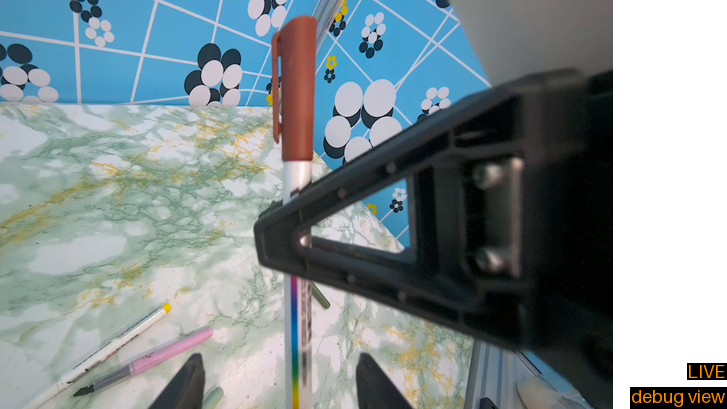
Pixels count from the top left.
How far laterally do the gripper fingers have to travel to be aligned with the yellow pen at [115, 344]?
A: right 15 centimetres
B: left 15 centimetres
B
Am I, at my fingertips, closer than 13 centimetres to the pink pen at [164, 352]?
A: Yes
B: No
B
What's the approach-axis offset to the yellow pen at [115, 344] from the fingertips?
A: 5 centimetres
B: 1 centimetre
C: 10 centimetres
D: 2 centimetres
C
